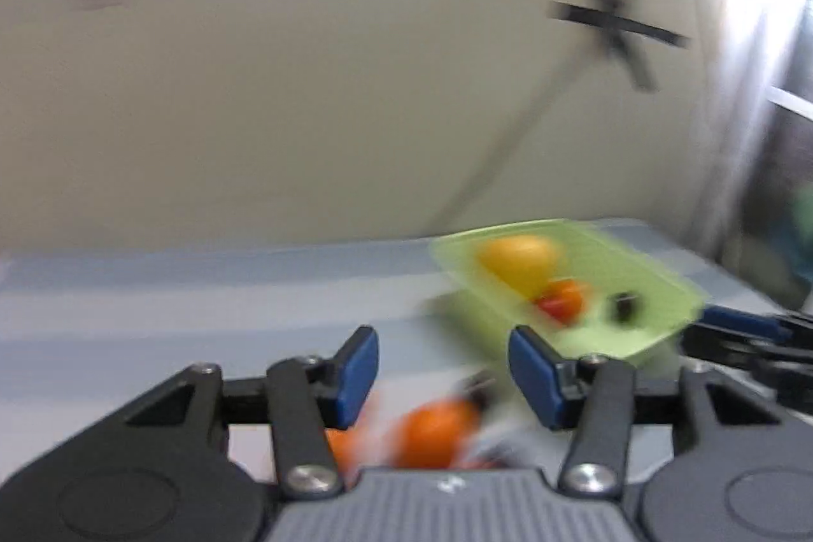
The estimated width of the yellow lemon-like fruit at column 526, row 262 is 5.2 centimeters.
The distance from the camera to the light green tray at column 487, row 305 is 32.6 centimeters.
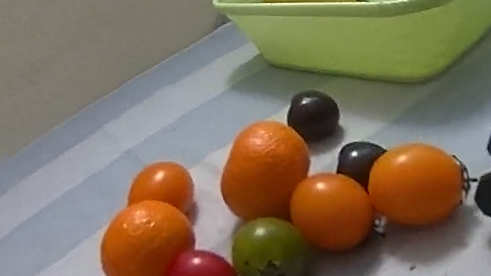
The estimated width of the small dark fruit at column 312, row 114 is 2.6 centimeters.
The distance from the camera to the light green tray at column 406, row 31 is 25.8 centimeters.
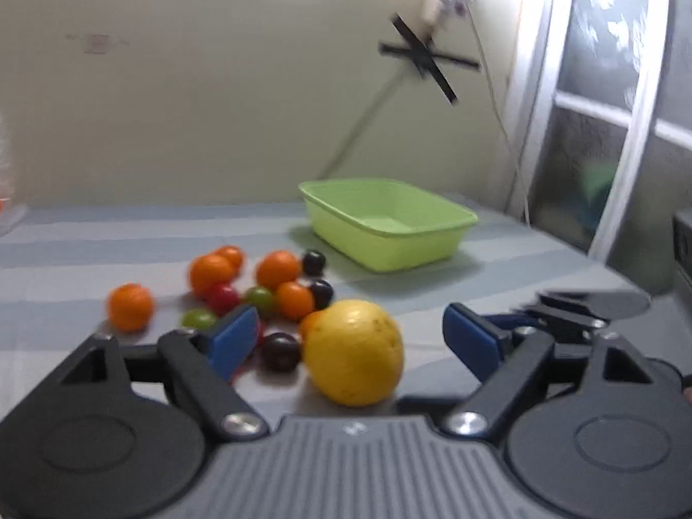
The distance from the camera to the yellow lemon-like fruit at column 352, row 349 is 21.4 centimeters.
